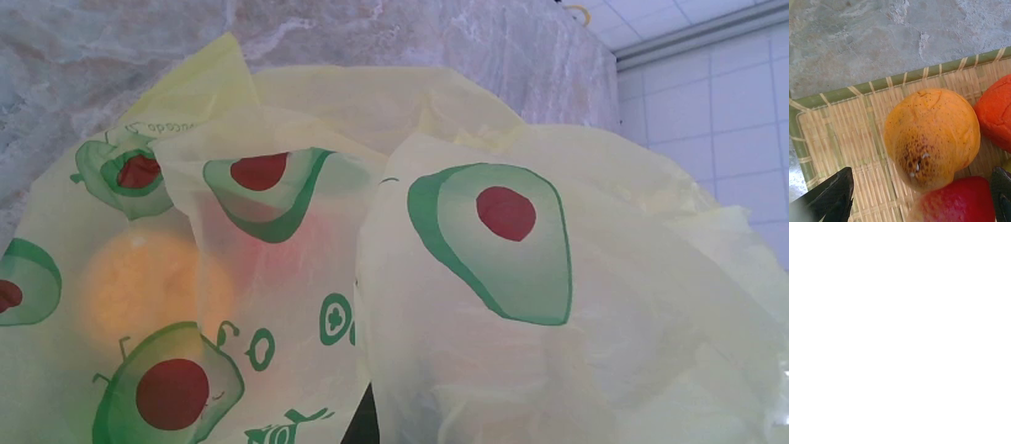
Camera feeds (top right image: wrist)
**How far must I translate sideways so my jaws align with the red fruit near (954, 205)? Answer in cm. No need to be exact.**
2 cm to the right.

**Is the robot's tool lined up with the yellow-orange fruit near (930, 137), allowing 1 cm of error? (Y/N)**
N.

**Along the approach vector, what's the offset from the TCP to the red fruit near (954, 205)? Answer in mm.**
12 mm.

